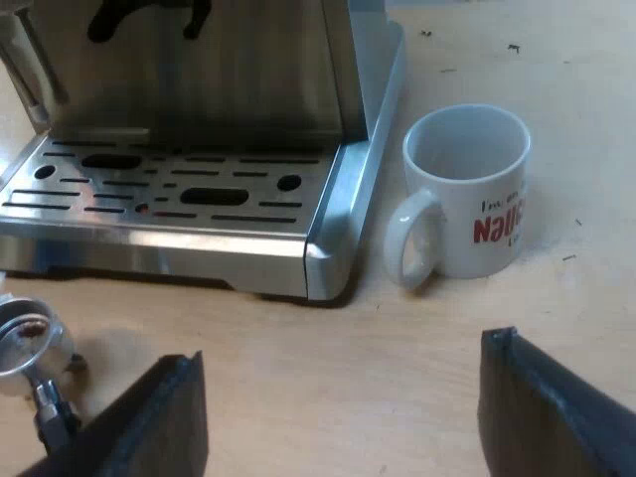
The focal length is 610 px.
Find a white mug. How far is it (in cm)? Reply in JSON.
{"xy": [467, 195], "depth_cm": 38.2}
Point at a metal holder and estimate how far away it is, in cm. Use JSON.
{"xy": [30, 348], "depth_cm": 41.0}
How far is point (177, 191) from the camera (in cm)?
47.7
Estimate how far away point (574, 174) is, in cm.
49.8
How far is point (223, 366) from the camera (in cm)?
42.7
